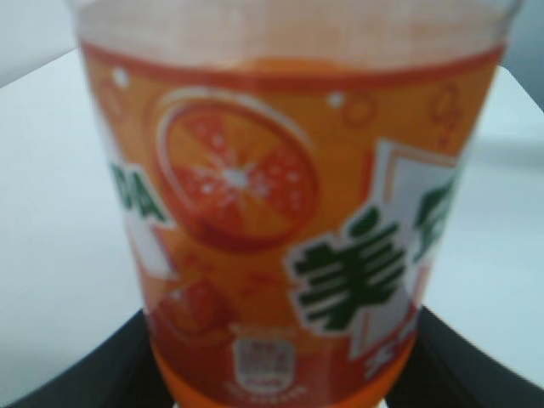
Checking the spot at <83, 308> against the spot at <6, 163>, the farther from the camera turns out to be the spot at <6, 163>.
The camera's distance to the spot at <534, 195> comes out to 29.9 cm.
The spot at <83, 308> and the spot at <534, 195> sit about 29.9 cm from each other.
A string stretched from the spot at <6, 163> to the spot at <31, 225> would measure 7.9 cm.
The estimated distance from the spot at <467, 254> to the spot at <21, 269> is 25.3 cm.
